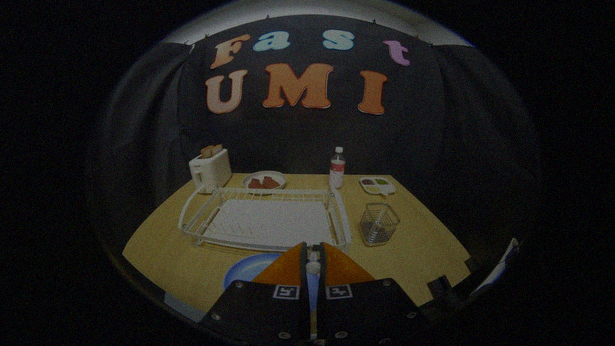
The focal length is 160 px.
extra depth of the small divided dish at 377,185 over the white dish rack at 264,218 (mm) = 212
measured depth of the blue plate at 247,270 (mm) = 249
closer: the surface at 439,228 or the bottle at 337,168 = surface at 439,228
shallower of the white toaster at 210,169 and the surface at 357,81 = white toaster at 210,169
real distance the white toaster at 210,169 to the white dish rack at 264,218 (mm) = 305
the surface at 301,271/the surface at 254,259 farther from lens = surface at 254,259
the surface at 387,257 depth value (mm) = 297
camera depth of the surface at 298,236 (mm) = 380
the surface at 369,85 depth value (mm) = 650
